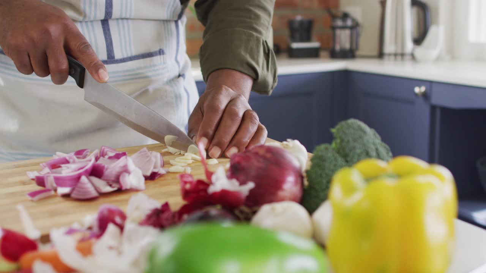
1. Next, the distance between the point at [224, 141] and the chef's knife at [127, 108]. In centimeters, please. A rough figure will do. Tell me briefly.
Looks like 13 cm.
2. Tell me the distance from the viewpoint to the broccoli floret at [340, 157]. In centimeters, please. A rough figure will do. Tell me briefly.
Depth: 71 cm.
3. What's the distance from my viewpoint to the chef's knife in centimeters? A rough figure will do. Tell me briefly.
Roughly 96 cm.
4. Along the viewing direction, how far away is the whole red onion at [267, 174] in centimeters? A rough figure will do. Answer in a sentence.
The camera is 69 cm from the whole red onion at [267, 174].
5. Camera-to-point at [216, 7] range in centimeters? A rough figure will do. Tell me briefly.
About 124 cm from the camera.
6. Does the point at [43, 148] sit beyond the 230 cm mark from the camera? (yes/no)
no
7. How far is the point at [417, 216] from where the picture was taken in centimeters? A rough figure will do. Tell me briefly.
Roughly 56 cm from the viewpoint.
